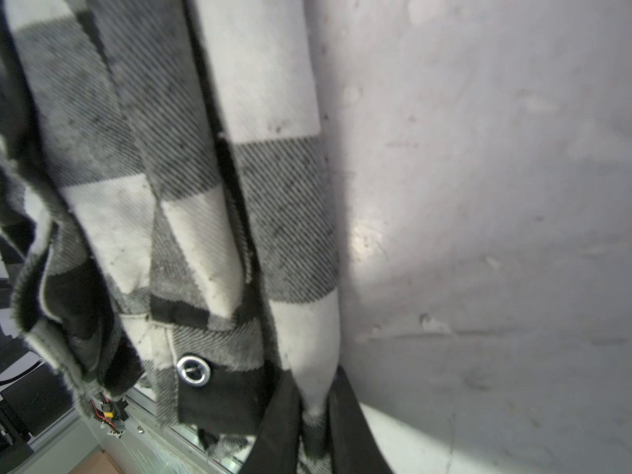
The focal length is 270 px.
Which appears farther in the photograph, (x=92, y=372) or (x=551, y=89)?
(x=92, y=372)

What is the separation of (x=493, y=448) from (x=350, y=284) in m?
0.057

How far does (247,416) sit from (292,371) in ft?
0.104

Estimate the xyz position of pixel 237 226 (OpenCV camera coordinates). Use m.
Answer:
(-0.023, -0.003, 0.076)

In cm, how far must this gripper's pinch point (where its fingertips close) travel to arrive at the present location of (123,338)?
9.1

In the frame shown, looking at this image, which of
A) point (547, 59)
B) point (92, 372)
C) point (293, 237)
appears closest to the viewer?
point (547, 59)

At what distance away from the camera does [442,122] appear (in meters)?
0.050

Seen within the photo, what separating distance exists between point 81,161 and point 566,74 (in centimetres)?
11.7

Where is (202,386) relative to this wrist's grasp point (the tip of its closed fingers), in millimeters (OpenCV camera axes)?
(-38, 2, 0)

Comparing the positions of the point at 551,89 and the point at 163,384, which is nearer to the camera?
the point at 551,89

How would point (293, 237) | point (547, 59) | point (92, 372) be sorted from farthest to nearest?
1. point (92, 372)
2. point (293, 237)
3. point (547, 59)

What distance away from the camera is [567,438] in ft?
0.209

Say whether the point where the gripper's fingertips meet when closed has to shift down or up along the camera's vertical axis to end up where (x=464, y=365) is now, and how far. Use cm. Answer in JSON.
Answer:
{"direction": "up", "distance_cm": 1.8}

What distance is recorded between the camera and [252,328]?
0.090 metres

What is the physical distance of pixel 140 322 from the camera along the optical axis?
9.9 centimetres

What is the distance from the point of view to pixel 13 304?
91 mm

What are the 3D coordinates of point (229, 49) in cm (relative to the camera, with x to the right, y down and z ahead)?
(-1.7, -3.4, 5.1)

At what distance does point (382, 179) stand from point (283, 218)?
0.079 feet

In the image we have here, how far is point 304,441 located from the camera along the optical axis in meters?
0.085

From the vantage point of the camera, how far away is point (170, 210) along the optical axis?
2.57 inches

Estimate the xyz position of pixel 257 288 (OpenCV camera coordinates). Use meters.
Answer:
(-0.019, 0.016, 0.088)

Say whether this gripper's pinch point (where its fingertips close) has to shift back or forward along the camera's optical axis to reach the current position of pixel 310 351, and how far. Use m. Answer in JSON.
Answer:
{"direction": "back", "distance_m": 0.019}

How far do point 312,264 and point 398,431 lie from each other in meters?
0.067

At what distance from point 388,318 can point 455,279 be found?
2.2 cm

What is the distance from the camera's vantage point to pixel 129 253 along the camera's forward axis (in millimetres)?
90

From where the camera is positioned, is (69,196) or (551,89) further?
(69,196)

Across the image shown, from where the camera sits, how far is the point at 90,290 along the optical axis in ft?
0.340
